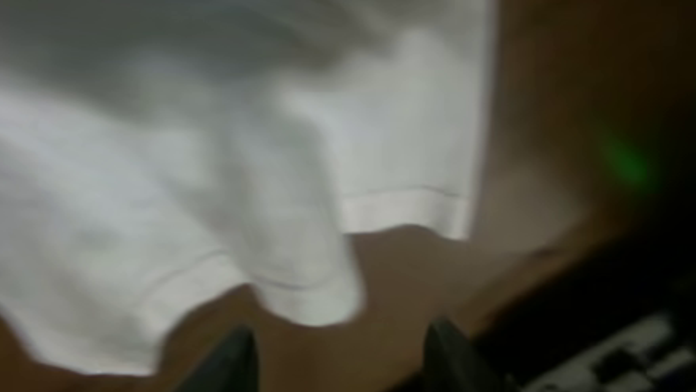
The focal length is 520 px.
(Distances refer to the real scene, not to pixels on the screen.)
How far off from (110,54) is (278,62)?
37 mm

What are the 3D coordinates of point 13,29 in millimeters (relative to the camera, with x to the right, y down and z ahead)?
(-70, -35, 104)

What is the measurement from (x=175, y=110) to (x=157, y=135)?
0.011 m

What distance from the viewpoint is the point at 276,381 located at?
0.233 meters

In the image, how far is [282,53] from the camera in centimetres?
11.0

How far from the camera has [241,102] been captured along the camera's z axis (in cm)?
11.3

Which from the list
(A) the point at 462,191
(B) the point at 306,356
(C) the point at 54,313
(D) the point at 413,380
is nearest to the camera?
(C) the point at 54,313

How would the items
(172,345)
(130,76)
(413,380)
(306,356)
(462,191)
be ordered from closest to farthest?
(130,76) < (462,191) < (172,345) < (306,356) < (413,380)

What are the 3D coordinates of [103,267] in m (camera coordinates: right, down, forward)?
(-0.072, 0.021, 0.152)

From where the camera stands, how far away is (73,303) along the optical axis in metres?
0.140

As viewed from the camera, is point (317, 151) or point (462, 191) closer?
point (317, 151)

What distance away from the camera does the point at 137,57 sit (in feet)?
0.363

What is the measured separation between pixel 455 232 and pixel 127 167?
104 mm

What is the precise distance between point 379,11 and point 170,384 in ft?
0.578

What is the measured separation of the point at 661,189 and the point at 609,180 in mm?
29

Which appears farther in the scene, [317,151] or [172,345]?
[172,345]

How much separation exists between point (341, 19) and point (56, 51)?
63 mm

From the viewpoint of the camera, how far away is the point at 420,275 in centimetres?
20.2

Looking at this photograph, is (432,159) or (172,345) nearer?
(432,159)

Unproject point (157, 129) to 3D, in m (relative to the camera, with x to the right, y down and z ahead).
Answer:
(-0.046, -0.016, 0.123)

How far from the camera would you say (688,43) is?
0.152 metres

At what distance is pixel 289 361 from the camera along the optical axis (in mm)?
224

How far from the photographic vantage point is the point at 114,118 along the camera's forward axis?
0.121 m
